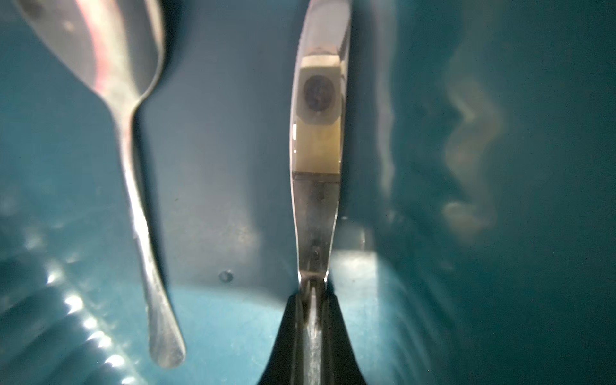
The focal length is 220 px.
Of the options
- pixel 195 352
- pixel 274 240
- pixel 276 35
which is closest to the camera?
pixel 276 35

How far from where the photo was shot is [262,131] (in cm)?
7.1

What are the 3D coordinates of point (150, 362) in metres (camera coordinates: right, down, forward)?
(-0.083, 0.086, 0.112)

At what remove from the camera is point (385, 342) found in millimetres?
106

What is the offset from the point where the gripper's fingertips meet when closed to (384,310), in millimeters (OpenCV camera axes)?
(35, 2, 4)

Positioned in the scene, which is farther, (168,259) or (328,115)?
(168,259)

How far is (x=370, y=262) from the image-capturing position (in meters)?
0.09

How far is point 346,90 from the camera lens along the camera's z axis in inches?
2.56

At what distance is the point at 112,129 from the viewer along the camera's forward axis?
70mm

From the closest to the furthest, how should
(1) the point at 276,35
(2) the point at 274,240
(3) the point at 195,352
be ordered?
1. (1) the point at 276,35
2. (2) the point at 274,240
3. (3) the point at 195,352

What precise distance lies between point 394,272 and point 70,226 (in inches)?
5.13

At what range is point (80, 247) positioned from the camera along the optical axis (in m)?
0.09

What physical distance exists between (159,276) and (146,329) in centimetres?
3.3

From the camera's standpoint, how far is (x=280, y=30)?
6.0cm

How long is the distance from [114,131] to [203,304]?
2.91 inches

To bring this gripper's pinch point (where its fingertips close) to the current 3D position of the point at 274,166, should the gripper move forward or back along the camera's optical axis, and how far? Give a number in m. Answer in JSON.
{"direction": "back", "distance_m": 0.019}

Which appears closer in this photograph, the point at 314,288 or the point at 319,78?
the point at 319,78

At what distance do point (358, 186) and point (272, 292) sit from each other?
5.9cm

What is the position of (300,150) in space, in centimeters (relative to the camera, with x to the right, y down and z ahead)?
(-0.3, -1.1, 7.0)

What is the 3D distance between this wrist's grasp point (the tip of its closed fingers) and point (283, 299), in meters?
0.01

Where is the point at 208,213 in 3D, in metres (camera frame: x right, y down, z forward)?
(-0.039, 0.009, 0.082)

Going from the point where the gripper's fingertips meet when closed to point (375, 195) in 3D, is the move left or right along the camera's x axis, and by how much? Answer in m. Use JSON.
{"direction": "right", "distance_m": 0.024}

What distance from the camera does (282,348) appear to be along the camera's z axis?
6.5cm

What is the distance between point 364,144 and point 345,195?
0.059 feet

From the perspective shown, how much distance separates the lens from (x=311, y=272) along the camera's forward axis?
87 millimetres

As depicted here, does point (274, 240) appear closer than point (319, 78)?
No

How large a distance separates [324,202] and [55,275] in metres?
0.11
